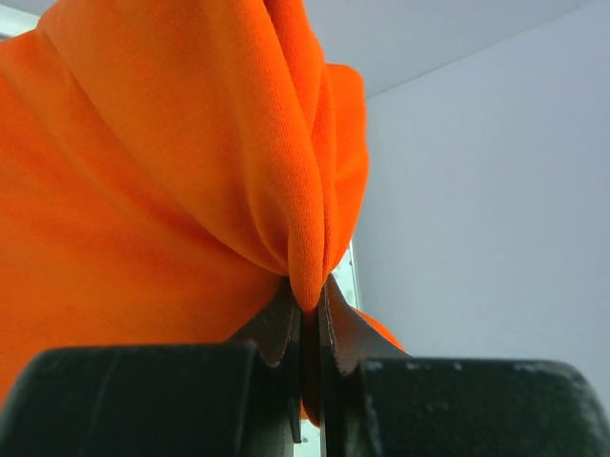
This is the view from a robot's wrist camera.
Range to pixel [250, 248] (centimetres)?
12.7
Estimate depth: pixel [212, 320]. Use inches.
5.4
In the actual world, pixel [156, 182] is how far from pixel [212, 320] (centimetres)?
5.4
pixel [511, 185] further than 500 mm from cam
No.
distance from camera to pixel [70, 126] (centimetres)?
13.6
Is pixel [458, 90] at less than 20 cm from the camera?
No.
